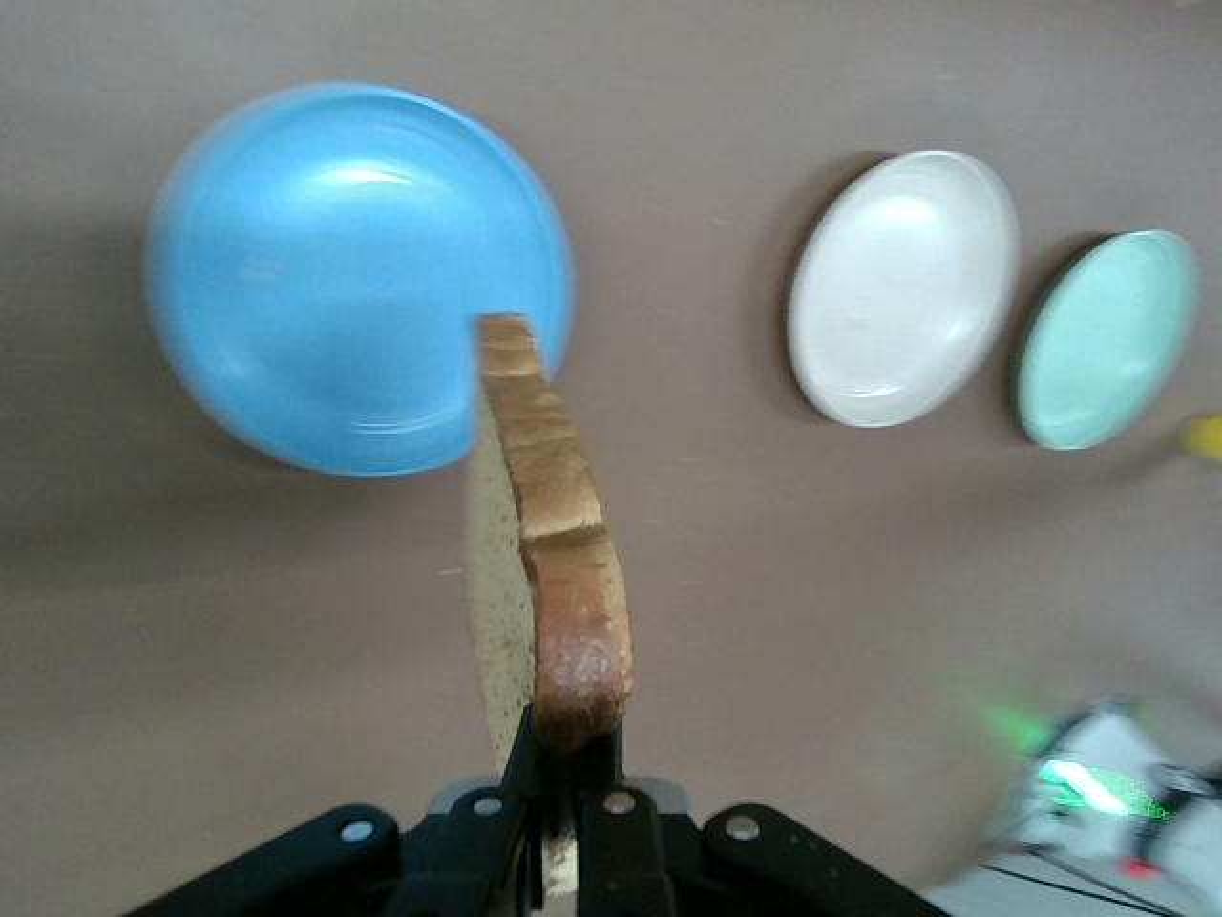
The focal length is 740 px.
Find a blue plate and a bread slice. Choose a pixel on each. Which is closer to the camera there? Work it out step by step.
Blue plate: pixel (1110, 329), depth ≈ 67.2 cm
Bread slice: pixel (545, 581), depth ≈ 12.9 cm
Comparison: 12.9 < 67.2
Answer: bread slice
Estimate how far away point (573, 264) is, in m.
0.443
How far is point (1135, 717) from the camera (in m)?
1.072
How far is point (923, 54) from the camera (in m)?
0.482
